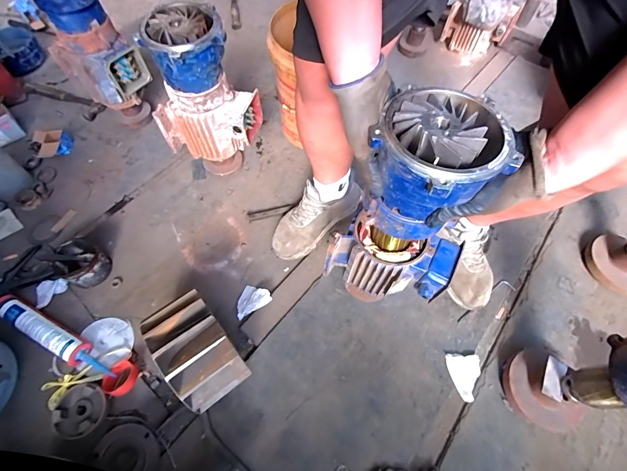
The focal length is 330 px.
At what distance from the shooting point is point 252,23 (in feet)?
5.063

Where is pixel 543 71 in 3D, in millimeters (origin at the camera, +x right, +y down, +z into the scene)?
(931, -661, 1342)

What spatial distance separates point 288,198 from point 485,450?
77.7 centimetres

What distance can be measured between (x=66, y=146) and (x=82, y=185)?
7.39 inches

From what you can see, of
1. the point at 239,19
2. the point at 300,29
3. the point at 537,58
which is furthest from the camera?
the point at 239,19

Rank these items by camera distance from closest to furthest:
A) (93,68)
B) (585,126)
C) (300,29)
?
(585,126)
(300,29)
(93,68)

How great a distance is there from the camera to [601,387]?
583mm

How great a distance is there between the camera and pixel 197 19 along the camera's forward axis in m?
0.677

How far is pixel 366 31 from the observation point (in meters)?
0.371

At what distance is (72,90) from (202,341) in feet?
3.974

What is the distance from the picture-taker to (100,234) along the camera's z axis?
3.098ft

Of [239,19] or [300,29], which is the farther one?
[239,19]

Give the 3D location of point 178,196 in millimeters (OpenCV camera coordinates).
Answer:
(-410, -120, 1008)

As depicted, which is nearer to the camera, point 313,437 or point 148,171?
point 313,437

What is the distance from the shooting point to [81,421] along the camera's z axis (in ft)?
2.287

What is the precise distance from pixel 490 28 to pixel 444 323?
3.739ft

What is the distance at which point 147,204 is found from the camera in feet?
3.282

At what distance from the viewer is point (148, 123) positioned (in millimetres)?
1160

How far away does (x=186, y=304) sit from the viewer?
655 mm

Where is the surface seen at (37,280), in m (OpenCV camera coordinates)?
(-0.726, 0.117, 0.875)

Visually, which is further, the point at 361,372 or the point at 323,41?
the point at 361,372

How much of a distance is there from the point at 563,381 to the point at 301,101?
0.746m

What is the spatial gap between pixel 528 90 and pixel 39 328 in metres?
1.735
